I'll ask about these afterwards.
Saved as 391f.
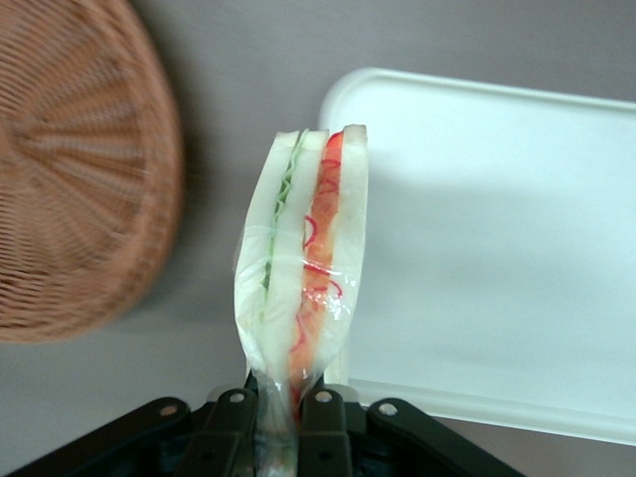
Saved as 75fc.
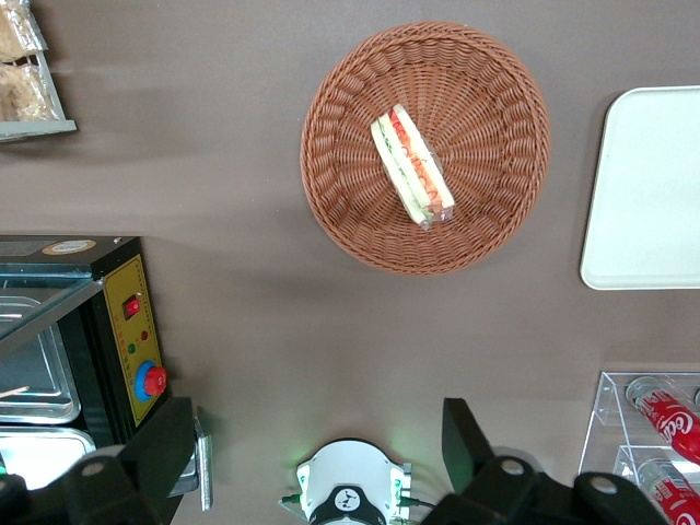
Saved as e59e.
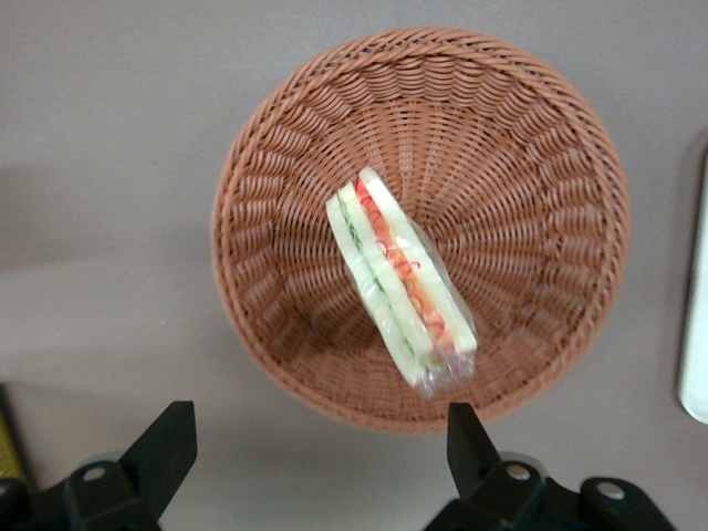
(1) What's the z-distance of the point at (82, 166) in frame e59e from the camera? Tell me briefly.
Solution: 34.9 centimeters from the camera.
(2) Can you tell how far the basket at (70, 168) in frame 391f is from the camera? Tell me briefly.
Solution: Roughly 28.3 centimeters from the viewpoint.
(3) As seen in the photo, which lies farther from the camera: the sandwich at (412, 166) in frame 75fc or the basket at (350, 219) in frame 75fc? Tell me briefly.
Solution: The basket, I'd say.
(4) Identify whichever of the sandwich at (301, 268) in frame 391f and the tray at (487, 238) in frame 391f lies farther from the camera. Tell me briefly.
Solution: The tray is farther.
